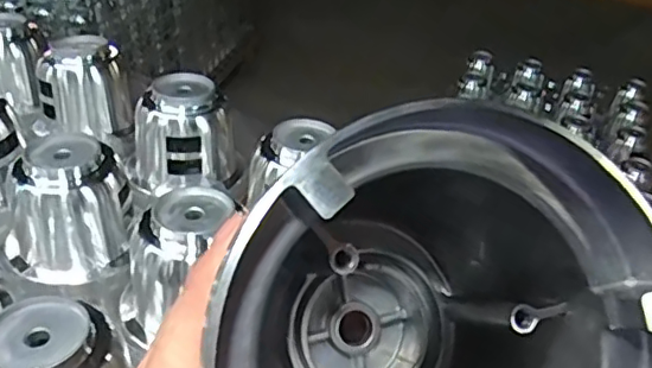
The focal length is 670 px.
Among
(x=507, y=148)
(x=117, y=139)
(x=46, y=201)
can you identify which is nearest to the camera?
(x=507, y=148)

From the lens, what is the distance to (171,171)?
0.494 m

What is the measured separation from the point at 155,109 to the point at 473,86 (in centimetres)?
115.1

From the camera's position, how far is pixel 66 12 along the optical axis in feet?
6.156

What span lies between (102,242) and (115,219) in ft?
0.059

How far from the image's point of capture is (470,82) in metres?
1.522

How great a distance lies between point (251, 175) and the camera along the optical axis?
0.454m

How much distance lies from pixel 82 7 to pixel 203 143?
5.237 ft

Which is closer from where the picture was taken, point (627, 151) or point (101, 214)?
point (101, 214)

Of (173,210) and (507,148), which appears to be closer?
(507,148)

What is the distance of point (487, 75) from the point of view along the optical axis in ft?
5.227

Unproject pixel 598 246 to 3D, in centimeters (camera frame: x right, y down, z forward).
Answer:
(5.7, 1.3, 13.9)

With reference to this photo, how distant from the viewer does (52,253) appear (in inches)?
16.40

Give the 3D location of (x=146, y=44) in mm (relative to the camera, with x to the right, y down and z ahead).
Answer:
(-562, -436, 2086)

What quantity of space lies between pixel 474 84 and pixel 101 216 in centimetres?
122.3

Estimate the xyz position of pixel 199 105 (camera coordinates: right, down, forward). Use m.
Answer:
(-0.093, -0.058, 0.490)

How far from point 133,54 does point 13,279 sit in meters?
1.691

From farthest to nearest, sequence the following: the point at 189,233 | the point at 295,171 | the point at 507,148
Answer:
the point at 189,233 → the point at 507,148 → the point at 295,171

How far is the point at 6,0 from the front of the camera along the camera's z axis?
6.181 ft

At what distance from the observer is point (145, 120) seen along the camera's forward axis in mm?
486

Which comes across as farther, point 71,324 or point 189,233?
point 189,233

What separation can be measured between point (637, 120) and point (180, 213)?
4.239 feet

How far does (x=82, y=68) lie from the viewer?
0.540 meters
